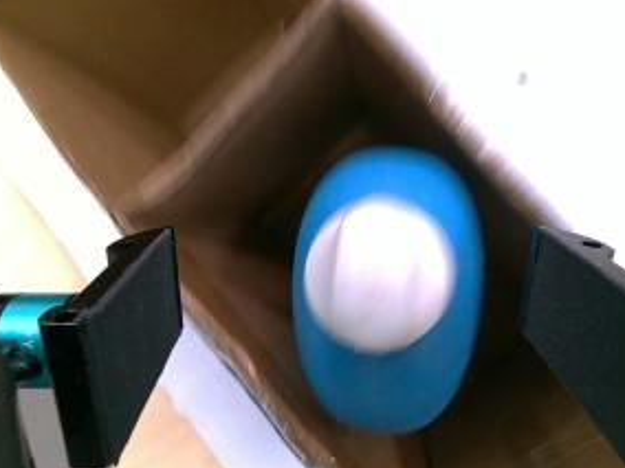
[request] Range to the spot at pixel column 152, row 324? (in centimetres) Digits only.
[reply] 9.4
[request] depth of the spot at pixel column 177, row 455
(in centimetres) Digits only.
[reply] 31.5
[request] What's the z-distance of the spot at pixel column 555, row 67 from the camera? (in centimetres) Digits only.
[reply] 28.7
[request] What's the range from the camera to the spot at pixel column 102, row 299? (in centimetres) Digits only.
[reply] 7.5
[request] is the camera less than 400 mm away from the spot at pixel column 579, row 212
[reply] yes
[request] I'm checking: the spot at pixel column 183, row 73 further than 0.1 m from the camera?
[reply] yes
